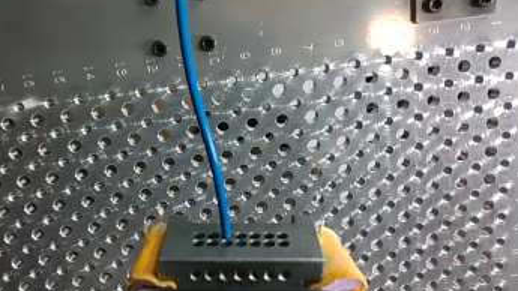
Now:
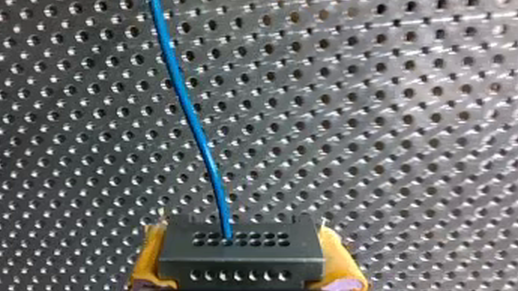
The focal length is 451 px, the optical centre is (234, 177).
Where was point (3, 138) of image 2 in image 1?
out of view
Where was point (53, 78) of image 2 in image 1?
out of view
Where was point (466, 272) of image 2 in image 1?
out of view
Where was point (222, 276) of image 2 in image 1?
moved
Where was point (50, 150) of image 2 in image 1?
out of view
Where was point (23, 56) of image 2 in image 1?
out of view
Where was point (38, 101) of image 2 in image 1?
out of view
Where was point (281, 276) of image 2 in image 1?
moved
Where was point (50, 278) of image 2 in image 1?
out of view
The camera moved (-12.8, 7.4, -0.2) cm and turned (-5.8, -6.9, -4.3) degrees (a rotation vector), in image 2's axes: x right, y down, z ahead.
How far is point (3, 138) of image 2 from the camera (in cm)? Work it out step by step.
In image 1: out of view, so can't triangulate
Estimated depth ≈ 38.7 cm
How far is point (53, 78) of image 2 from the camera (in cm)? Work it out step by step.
In image 1: out of view, so can't triangulate
Estimated depth ≈ 36.3 cm
